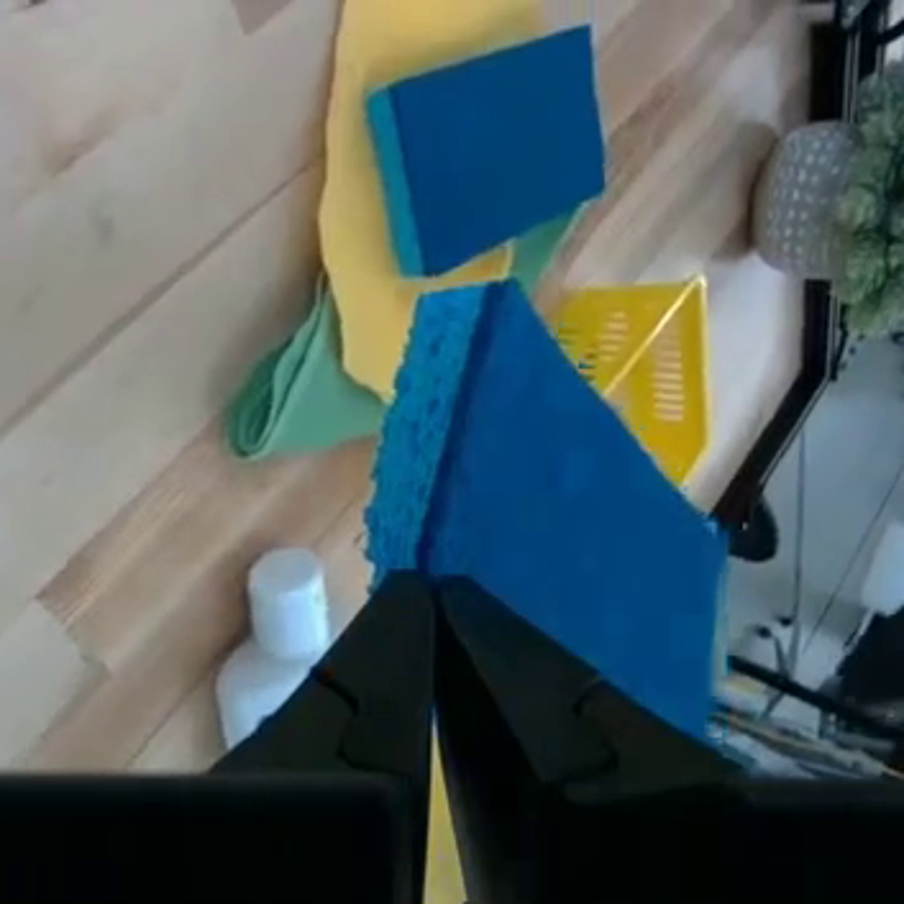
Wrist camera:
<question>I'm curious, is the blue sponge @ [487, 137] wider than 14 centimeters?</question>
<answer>No</answer>
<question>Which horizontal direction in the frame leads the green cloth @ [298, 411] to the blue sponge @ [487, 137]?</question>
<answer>Right</answer>
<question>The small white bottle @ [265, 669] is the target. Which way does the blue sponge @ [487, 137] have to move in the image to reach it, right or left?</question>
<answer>Left</answer>
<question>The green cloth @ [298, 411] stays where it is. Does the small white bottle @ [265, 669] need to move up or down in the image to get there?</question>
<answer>Up</answer>
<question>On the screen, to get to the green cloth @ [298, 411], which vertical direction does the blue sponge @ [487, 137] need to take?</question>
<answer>Down</answer>
